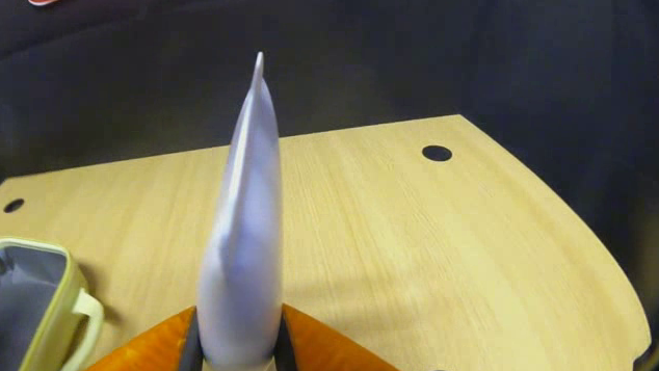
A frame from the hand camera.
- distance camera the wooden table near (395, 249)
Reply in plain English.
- Estimated at 41.2 cm.
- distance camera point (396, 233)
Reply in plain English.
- Estimated at 43.6 cm.
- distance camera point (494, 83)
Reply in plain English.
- Estimated at 66.7 cm.
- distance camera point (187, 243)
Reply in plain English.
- Estimated at 41.9 cm.
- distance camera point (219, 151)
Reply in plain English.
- Estimated at 61.5 cm.
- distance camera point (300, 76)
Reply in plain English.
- Estimated at 54.8 cm.
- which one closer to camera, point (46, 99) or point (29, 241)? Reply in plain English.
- I'd say point (29, 241).
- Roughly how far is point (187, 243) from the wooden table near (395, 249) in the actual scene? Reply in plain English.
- Approximately 27.6 cm.
